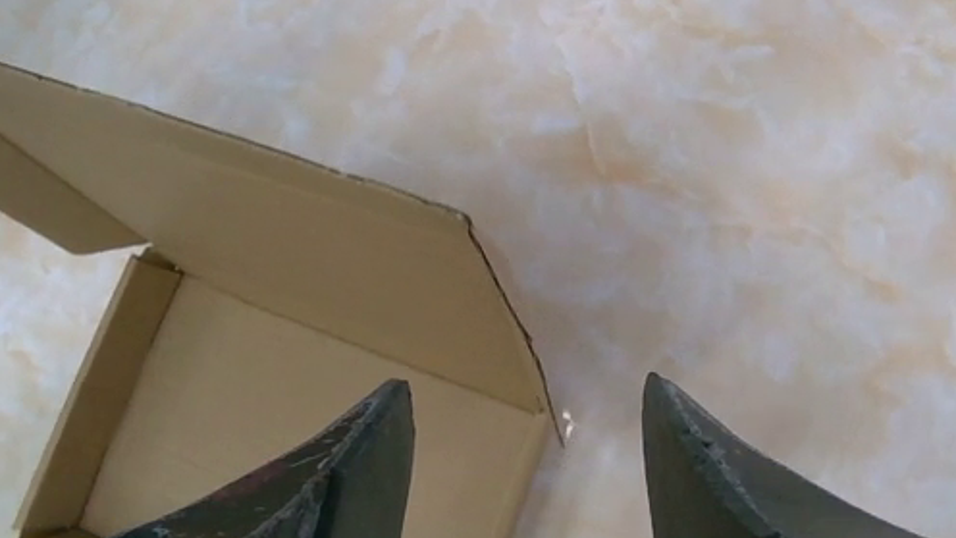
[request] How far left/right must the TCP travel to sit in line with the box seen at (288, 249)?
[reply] 0.075 meters left
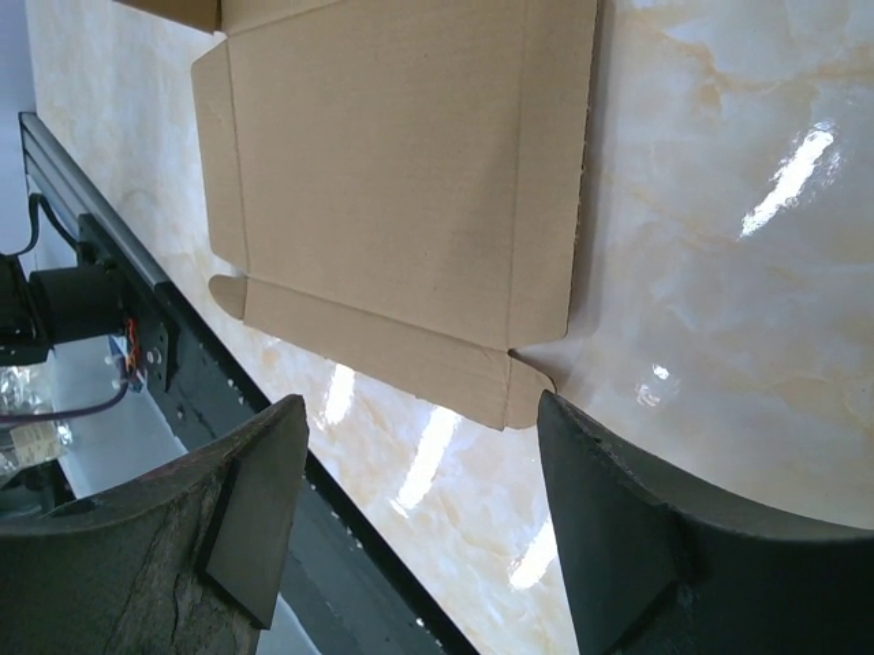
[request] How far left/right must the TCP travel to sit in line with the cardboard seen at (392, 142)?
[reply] 0.014 meters left
